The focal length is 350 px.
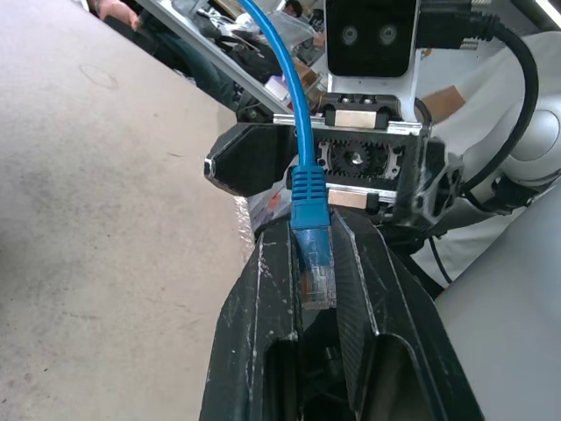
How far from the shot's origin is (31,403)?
166 millimetres

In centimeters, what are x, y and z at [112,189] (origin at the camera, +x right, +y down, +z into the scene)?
(-15.3, -2.1, 31.4)

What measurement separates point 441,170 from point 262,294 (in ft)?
0.309

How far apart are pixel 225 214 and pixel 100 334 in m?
0.221

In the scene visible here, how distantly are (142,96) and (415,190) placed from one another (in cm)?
47.0

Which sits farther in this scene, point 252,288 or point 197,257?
point 197,257

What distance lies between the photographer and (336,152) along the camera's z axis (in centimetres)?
15.1

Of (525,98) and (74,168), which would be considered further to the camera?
(74,168)

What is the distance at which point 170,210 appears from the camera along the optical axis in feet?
1.145

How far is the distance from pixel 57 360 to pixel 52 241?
8.5cm

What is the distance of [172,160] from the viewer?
42.4cm

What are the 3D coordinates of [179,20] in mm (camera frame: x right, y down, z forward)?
(-310, -583, 1044)

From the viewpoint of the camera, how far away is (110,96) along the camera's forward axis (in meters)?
0.434

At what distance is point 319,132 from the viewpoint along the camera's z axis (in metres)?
0.153

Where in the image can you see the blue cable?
[310,210]

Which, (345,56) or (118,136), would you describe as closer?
(345,56)

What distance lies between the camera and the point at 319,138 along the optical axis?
6.03 inches

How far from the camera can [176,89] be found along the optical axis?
0.601m
